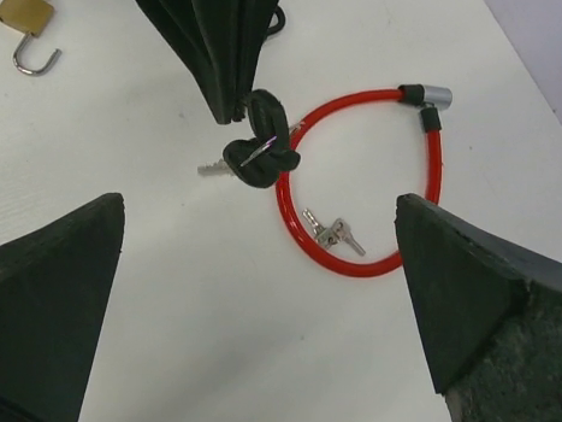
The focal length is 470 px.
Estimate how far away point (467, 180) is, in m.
0.515
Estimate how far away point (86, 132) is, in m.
0.388
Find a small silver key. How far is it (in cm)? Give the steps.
Location: (336, 233)
Opposite edges: (329, 247), (338, 218)
Apparent size = sqrt((338 - 329)**2 + (247 - 218)**2) = 30 px
Physical size ~ 2.8 cm
Depth = focal length * physical size / apparent size = 470 * 2.8 / 30 = 43.9 cm
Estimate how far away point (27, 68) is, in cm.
38.5
